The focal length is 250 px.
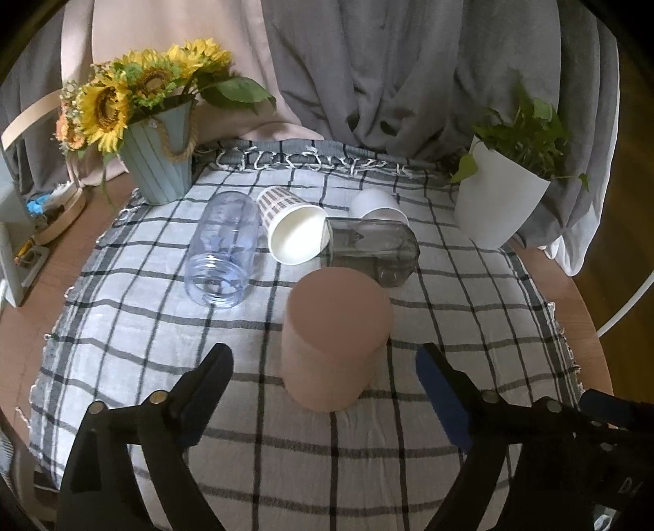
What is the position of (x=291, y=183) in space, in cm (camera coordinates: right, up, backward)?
(-5.5, 16.0, -40.3)

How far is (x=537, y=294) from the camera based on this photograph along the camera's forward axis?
0.28 m

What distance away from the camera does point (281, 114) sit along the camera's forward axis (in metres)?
0.42

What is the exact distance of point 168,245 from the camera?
11.33 inches

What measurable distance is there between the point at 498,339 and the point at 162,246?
0.44 metres

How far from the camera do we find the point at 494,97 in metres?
0.28

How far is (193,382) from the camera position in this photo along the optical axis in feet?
0.24

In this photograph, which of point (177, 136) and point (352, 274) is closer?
point (352, 274)

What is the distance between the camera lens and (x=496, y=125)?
0.22 meters

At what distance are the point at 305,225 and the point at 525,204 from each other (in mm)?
311

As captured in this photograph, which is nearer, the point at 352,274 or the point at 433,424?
the point at 352,274

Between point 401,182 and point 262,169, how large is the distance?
0.26m

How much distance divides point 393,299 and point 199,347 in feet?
0.67

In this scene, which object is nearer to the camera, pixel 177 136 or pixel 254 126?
pixel 177 136

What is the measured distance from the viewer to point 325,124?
0.44 m

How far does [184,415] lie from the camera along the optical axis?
0.199 ft

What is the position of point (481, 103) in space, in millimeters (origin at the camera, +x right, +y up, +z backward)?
(292, 323, -312)

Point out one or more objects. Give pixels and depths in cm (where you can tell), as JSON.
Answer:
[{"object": "white cup", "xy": [377, 206], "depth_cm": 26.6}, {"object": "pink cup", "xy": [335, 343], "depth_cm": 11.6}, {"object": "grey glass jar", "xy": [374, 253]}]
